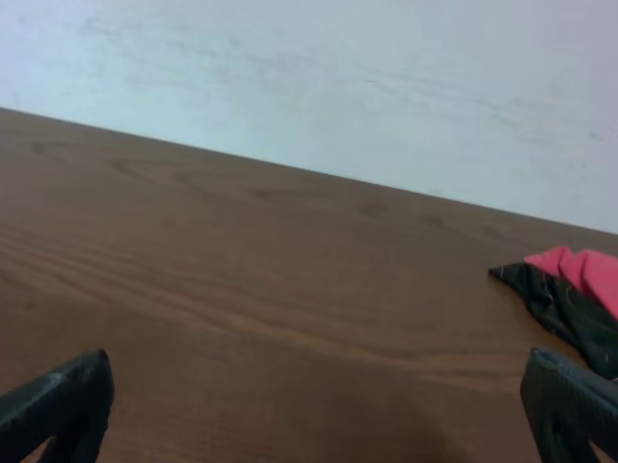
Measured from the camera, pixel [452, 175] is fifty-nine centimetres away.
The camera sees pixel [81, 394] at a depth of eight centimetres.
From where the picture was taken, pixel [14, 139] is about fifty-six centimetres away.
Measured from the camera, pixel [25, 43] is sixty centimetres away.
